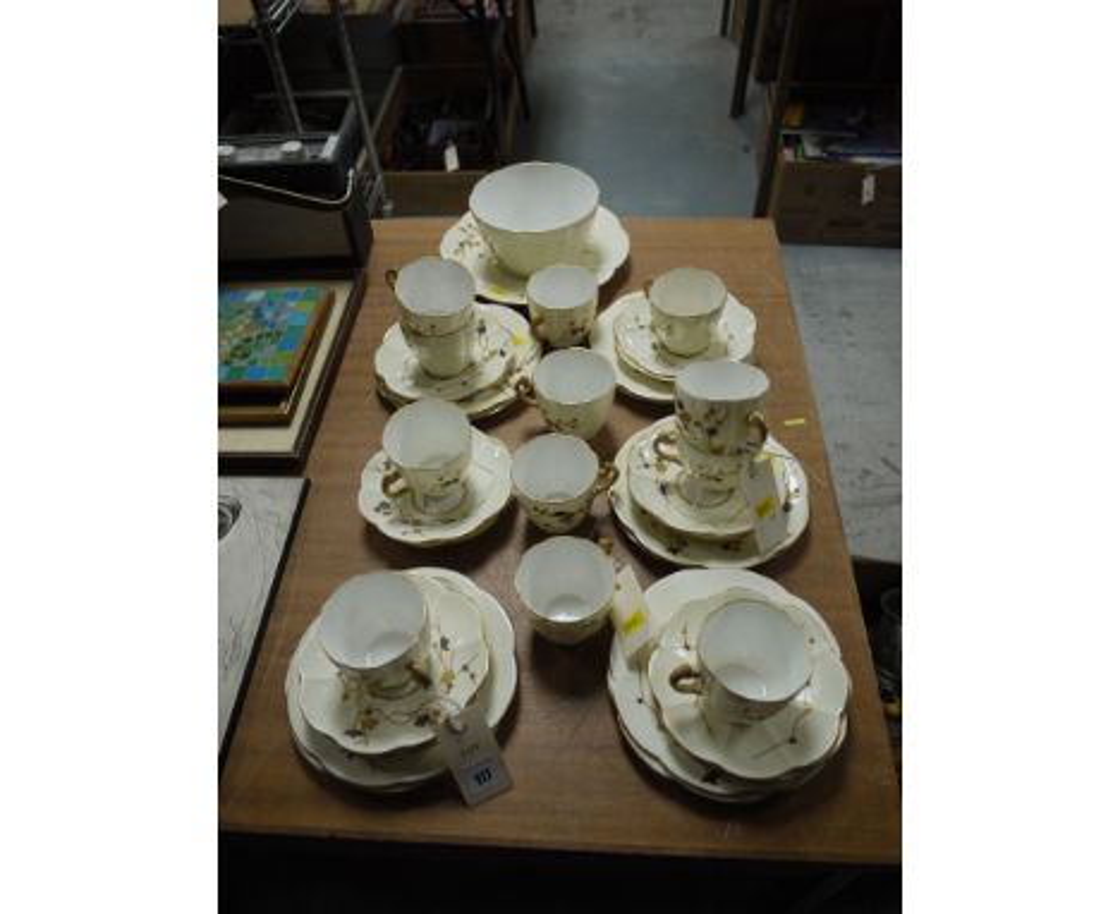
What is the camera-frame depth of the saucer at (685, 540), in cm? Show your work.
Edges: (608, 495), (809, 495)
Physical size parallel to the image plane ≈ 26.4 cm
Size in the image = 809 - 608 = 201 px
Focal length ≈ 770 px
Distance from the camera = focal length · physical size / size in the image = 770 · 26.4 / 201 = 101.1 cm
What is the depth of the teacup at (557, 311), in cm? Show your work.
Edges: (561, 264), (561, 348)
Physical size parallel to the image plane ≈ 13.7 cm
Size in the image = 348 - 264 = 84 px
Distance from the camera = focal length · physical size / size in the image = 770 · 13.7 / 84 = 125.6 cm
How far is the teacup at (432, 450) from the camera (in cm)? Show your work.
Edges: (428, 398), (428, 515)
Physical size parallel to the image plane ≈ 16.3 cm
Size in the image = 515 - 398 = 117 px
Distance from the camera = focal length · physical size / size in the image = 770 · 16.3 / 117 = 107.3 cm
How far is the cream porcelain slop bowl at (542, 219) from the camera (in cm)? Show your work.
Edges: (468, 205), (599, 205)
Physical size parallel to the image plane ≈ 24.8 cm
Size in the image = 599 - 468 = 131 px
Distance from the camera = focal length · physical size / size in the image = 770 · 24.8 / 131 = 145.8 cm
